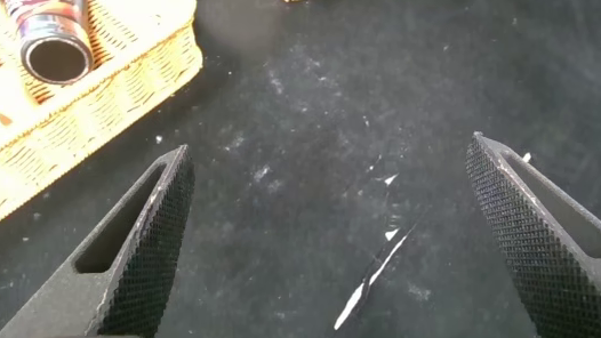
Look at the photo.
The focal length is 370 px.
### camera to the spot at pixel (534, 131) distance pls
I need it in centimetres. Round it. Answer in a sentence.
The depth at the spot at pixel (534, 131) is 35 centimeters.

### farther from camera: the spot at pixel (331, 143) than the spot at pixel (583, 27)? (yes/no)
No.

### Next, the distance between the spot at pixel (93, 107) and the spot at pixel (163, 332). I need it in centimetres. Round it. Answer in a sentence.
The vector from the spot at pixel (93, 107) to the spot at pixel (163, 332) has a length of 17 centimeters.

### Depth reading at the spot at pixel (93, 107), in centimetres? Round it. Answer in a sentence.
From the lens, the spot at pixel (93, 107) is about 26 centimeters away.

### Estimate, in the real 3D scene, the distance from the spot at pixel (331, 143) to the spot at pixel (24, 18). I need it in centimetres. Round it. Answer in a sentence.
Taking depth into account, the spot at pixel (331, 143) and the spot at pixel (24, 18) are 25 centimeters apart.

